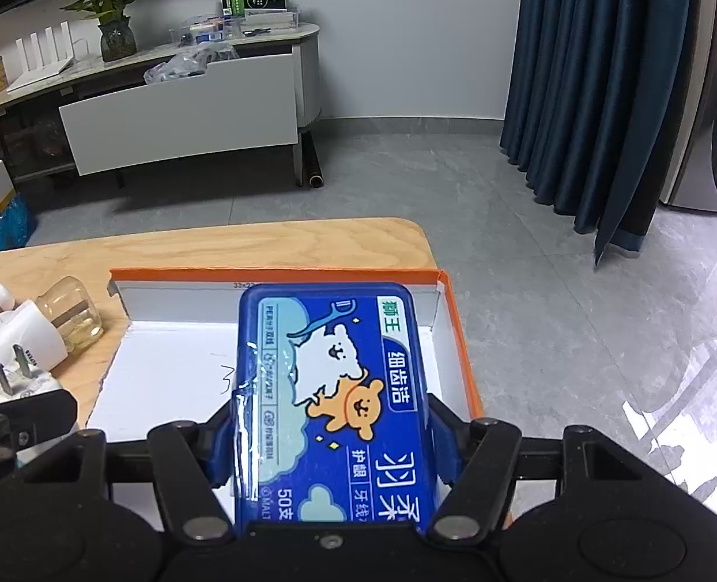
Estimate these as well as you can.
Find the depth of point (563, 66). -> The camera is 99.7 cm from point (563, 66).
What's the depth of point (463, 62) in this frame? -> Its depth is about 138.4 cm.
Need depth of point (232, 55) from the camera. -> About 90.6 cm.
